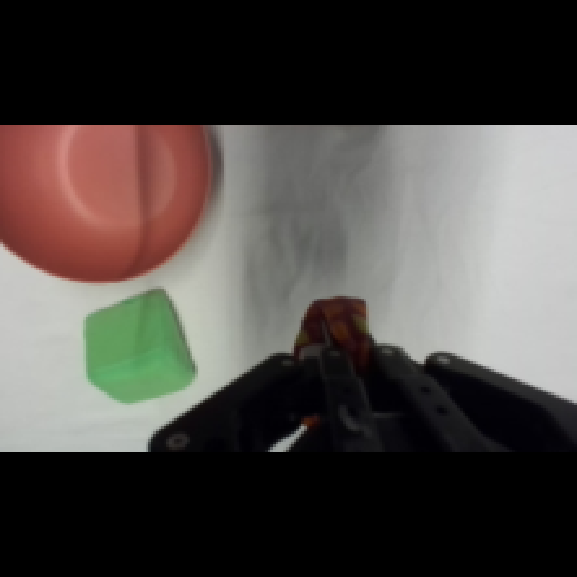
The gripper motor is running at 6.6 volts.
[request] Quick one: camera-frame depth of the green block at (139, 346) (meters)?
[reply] 0.278 meters.
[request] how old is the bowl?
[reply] Can't tell the bowl's age from a photo.
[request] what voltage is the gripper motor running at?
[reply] It's running at 6.6 volts.
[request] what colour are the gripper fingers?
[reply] black
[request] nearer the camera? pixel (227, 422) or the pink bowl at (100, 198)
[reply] Pixel (227, 422) is closer to the camera.
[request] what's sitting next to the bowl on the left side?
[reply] a green block
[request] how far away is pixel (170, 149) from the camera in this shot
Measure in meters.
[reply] Looks like 0.272 meters.
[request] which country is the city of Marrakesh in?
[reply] Morocco
